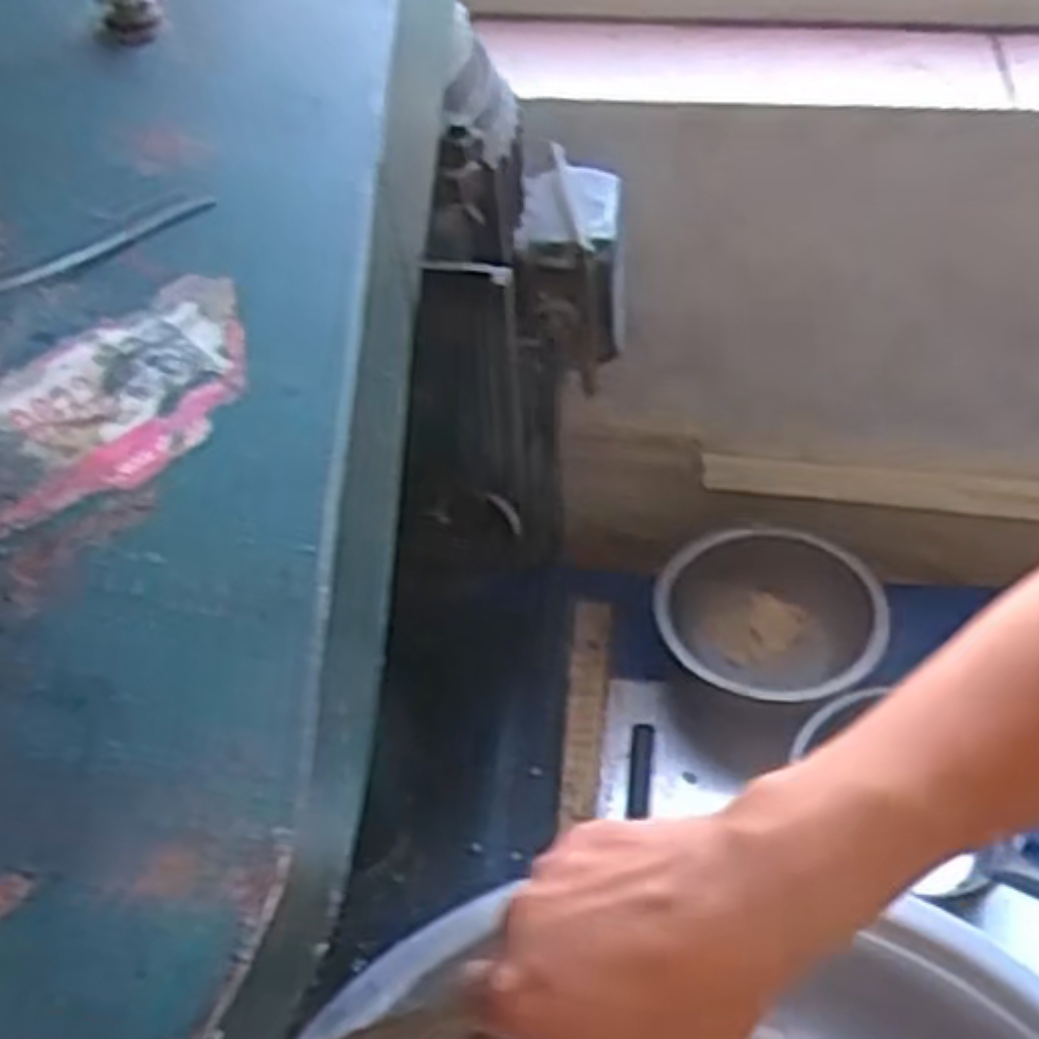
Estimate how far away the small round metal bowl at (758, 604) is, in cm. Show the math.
Opposite edges: (653, 611), (890, 611)
Actual size ≈ 19.9 cm
Size in pixels = 890 - 653 = 237 px
Focal length ≈ 1330 px
Depth = focal length * actual size / size in pixels = 1330 * 19.9 / 237 = 111.7 cm
